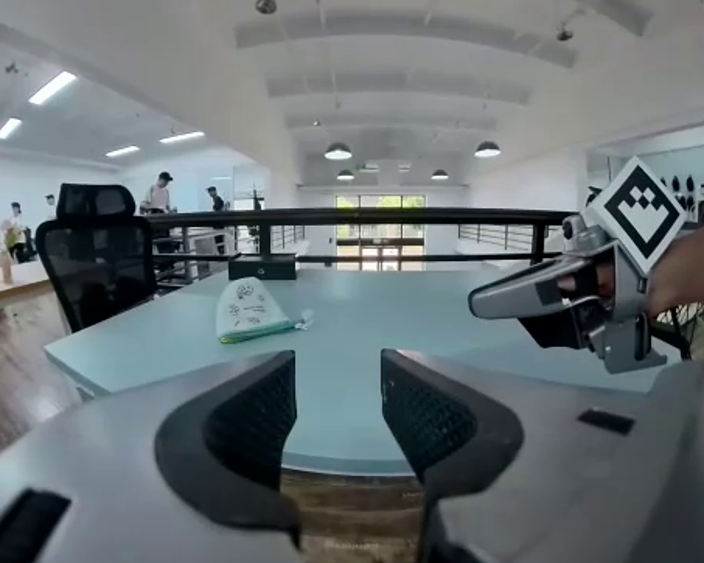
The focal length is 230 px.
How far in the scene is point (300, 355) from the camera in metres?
0.395

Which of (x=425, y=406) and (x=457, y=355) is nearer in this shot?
(x=425, y=406)

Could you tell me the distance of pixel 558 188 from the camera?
148.23 inches

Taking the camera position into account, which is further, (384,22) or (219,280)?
(384,22)

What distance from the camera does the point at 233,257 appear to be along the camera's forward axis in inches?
32.43

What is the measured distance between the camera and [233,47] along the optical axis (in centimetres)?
225.5

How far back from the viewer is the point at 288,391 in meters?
0.097

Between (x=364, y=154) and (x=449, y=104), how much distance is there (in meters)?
2.536

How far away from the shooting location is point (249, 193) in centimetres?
515.2

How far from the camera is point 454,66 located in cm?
300.2

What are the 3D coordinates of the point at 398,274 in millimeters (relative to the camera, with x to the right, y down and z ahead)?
(180, -25, 905)

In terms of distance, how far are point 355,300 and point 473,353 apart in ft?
1.099

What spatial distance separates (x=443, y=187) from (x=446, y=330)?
22.558 ft

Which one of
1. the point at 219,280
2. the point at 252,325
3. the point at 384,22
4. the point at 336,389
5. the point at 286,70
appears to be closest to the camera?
the point at 336,389

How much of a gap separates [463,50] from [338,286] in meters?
4.702

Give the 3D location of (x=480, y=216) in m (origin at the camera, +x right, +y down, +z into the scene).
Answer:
(0.611, -0.286, 1.001)

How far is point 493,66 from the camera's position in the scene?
2.841 metres

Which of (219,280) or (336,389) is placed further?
(219,280)

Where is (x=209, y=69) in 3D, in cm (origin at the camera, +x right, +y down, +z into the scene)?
(-191.5, -272.5, 200.6)

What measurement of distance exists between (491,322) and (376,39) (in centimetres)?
436.7

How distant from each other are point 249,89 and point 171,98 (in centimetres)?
205.0

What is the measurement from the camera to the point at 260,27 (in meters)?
2.036

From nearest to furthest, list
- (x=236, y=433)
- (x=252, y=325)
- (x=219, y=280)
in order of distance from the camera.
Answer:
(x=236, y=433)
(x=252, y=325)
(x=219, y=280)
